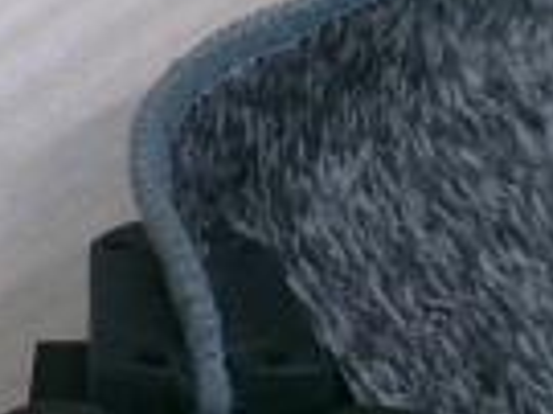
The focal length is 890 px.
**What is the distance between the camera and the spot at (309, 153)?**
Close to 11.3 cm.

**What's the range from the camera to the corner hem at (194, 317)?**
8.3 cm, roughly.

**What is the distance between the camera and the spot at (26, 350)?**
Maybe 10.9 cm.

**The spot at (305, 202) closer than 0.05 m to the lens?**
No.

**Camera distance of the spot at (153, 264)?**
It's 9.2 cm away.

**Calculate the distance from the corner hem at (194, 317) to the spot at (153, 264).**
Roughly 1.1 cm.

